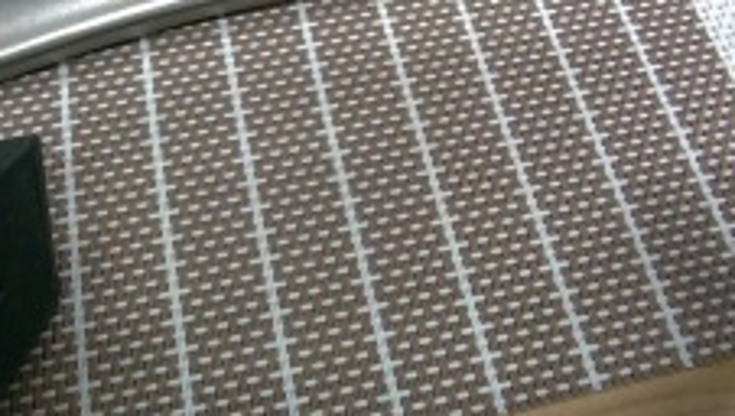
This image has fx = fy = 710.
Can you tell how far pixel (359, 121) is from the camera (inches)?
4.1 in.

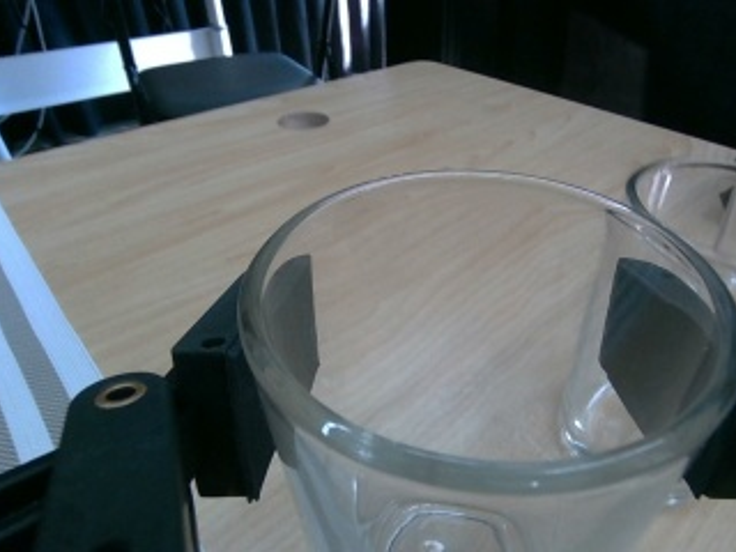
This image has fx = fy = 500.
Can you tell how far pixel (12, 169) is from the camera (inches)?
16.2 in.

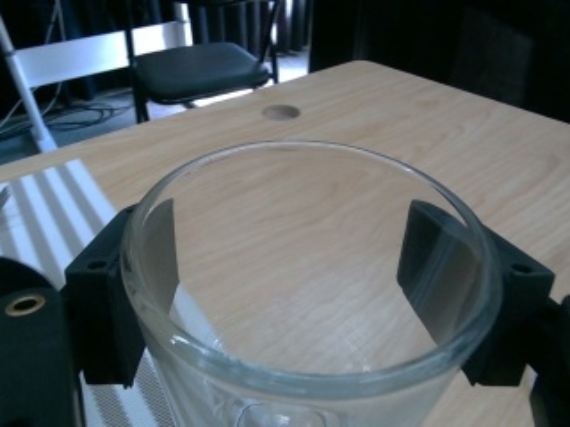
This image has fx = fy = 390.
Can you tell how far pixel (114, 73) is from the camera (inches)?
74.4 in.

